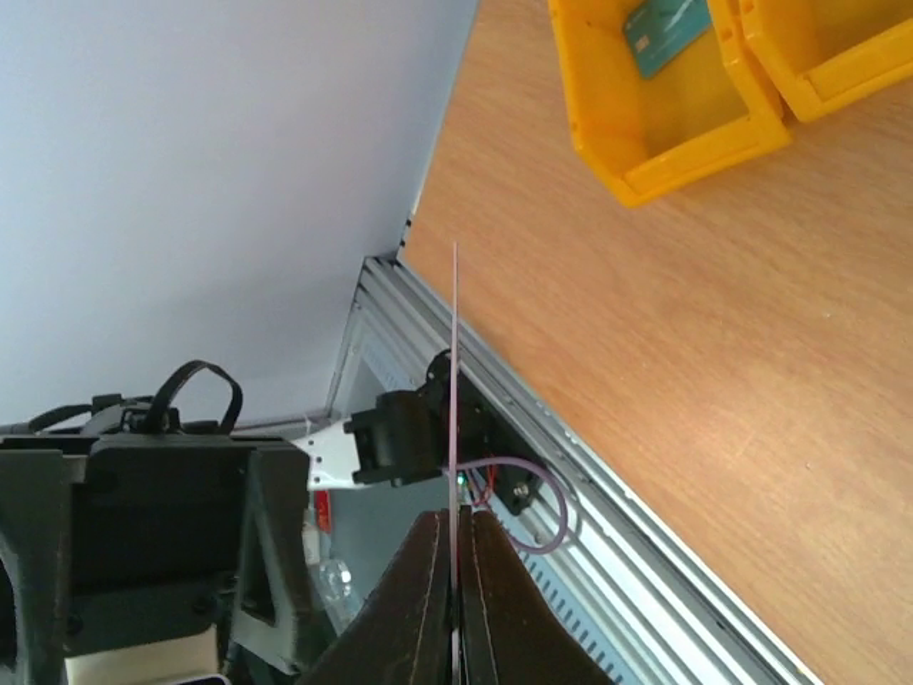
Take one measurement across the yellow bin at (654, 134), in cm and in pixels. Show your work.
Physical size ≈ 12.0 cm
Opposite edges: (569, 113), (743, 41)
Size in the image = sqrt((743 - 569)^2 + (113 - 41)^2) = 188 px
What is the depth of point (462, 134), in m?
0.619
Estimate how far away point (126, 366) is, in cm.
68.9
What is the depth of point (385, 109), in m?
0.675
